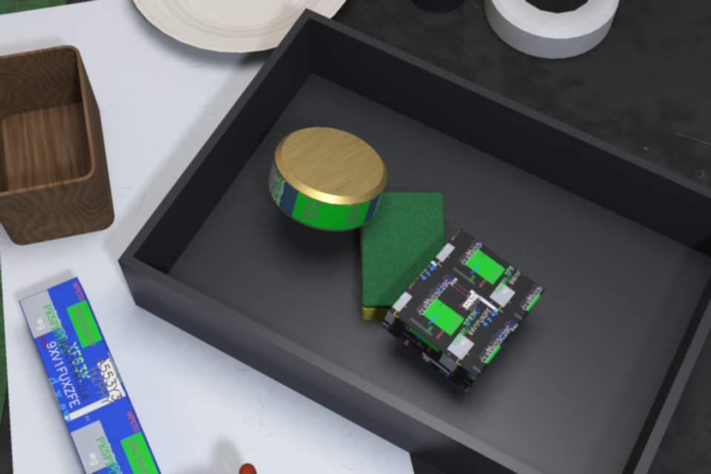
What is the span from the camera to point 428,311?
2.460 feet

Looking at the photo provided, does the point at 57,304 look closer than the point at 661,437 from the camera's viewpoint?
No

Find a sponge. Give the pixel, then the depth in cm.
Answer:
[398, 247], 80.8 cm

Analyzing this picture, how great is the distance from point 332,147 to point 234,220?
0.106 m

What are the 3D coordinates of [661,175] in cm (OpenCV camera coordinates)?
(22.4, -4.5, 78.9)

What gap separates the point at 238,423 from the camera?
775mm

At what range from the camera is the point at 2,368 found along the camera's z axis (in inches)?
58.45

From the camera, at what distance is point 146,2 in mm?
931

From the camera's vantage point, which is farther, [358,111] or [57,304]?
[358,111]

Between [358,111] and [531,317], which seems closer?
[531,317]

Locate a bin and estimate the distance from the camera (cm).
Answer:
(51, 148), 88.0 cm

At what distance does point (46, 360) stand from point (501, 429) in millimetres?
326

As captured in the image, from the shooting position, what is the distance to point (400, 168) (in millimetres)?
874

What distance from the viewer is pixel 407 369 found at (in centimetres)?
79.2

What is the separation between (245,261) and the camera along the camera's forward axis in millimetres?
833

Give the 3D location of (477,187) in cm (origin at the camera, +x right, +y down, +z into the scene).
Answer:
(9.8, -4.0, 86.6)

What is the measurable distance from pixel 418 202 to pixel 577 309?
145 millimetres

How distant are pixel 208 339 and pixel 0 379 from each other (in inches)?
31.14

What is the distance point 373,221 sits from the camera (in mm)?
819
